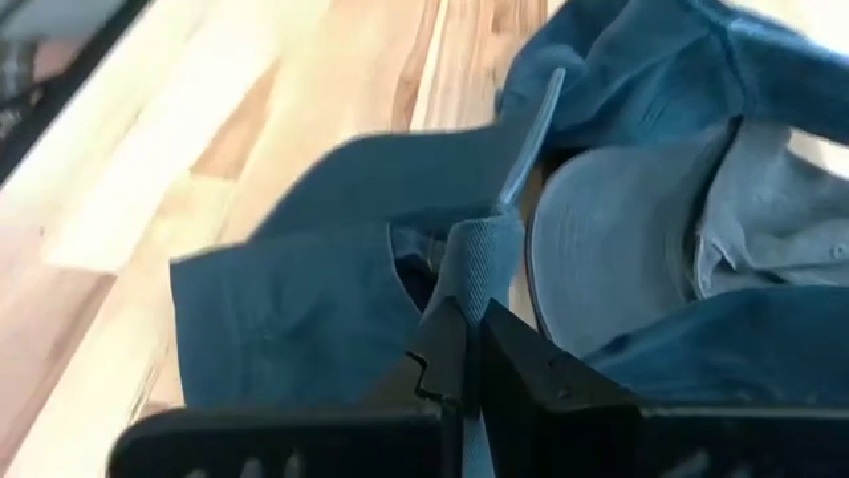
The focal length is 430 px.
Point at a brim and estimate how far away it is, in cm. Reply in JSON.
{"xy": [608, 256], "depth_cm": 22.8}
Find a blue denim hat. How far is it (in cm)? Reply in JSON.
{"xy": [679, 65], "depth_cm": 18.6}
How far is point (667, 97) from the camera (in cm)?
20.2
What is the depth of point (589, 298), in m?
0.22
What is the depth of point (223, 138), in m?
0.28
